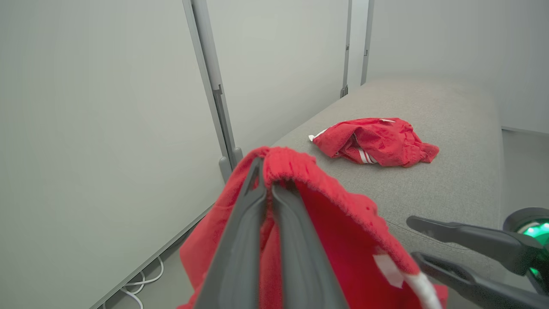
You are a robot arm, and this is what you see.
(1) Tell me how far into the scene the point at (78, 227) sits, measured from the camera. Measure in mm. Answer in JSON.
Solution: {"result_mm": 476}
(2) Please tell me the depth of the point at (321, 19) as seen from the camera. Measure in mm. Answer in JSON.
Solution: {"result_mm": 1091}
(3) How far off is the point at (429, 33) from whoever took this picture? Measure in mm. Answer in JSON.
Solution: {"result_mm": 1098}
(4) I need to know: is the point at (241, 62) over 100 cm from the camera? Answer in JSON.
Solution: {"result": false}
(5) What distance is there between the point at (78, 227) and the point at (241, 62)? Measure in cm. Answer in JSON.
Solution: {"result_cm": 67.3}
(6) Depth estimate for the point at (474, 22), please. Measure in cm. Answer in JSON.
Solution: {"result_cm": 95.6}
